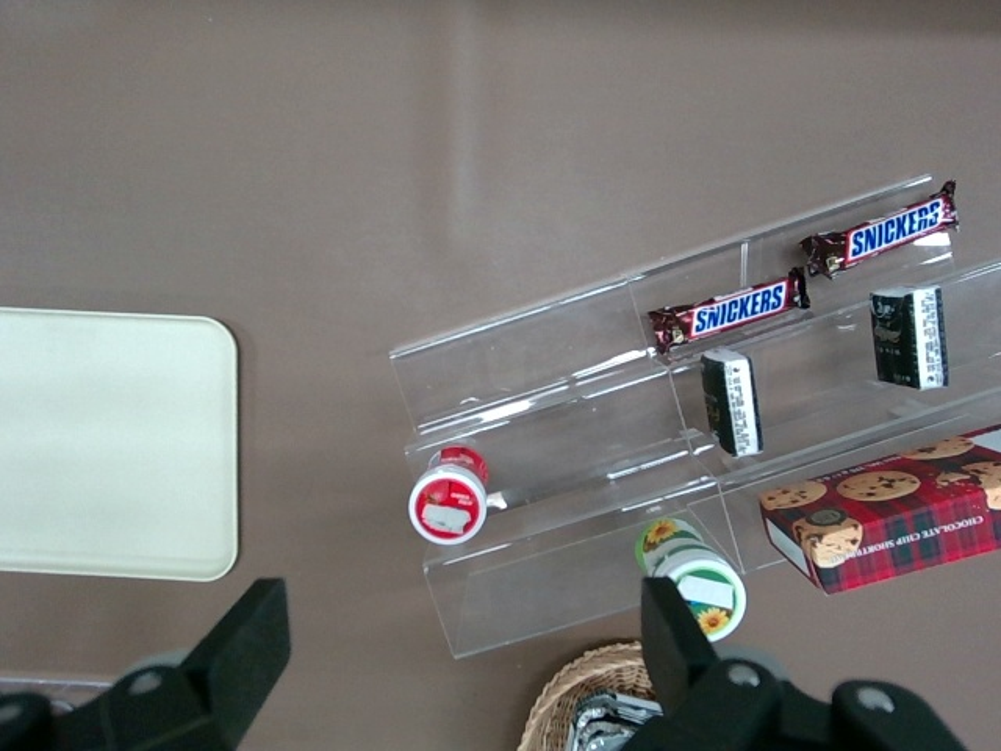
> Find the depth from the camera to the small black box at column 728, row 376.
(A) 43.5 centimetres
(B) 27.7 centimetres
A
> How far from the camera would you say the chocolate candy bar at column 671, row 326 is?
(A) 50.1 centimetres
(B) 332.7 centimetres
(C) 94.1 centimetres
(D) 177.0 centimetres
A
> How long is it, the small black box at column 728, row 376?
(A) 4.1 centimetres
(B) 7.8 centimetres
B
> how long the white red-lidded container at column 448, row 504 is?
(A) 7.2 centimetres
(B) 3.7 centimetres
A
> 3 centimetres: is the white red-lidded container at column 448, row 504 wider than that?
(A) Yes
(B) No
A
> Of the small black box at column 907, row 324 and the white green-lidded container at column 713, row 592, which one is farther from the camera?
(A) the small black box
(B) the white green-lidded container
A
